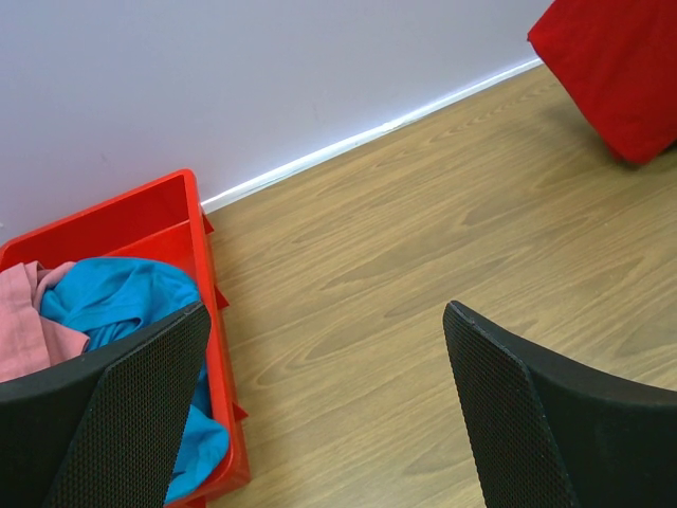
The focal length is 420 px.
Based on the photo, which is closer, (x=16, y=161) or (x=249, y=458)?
(x=249, y=458)

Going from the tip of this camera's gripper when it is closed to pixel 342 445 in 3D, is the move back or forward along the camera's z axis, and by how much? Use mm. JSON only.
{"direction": "forward", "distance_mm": 226}

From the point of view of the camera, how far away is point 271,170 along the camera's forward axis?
2.205ft

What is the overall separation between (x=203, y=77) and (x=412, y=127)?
318 mm

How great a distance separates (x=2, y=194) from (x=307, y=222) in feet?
1.359

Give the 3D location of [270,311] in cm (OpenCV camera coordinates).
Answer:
(-8.4, 6.2, 49.2)

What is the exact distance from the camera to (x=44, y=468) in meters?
0.069

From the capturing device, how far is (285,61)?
1.875 ft

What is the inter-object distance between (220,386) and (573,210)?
1.417ft

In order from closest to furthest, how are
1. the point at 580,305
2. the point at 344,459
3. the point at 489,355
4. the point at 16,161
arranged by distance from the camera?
the point at 489,355 → the point at 344,459 → the point at 580,305 → the point at 16,161

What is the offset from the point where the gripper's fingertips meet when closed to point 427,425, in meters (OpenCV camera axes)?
(0.084, 0.130, 0.219)

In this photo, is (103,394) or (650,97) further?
(650,97)

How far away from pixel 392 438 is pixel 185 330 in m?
0.293

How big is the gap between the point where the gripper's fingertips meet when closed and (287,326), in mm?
333

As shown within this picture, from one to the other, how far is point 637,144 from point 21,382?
0.591m

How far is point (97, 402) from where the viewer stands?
0.083 m

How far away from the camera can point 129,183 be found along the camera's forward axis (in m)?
0.607

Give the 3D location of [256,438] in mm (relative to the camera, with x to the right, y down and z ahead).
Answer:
(-82, 173, 398)

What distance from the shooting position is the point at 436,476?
0.341m

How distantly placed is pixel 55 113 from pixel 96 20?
12.9cm

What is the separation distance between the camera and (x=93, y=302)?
1.307ft

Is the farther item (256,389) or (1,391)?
(256,389)

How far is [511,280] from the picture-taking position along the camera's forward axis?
0.443m

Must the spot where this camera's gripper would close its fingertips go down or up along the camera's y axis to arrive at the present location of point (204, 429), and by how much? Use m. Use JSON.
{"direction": "down", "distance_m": 0.113}

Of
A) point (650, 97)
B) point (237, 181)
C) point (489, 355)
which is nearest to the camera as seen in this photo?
point (489, 355)

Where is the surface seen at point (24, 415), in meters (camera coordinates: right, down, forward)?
(-0.050, 0.025, 0.064)

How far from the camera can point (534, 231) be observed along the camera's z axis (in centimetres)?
47.6
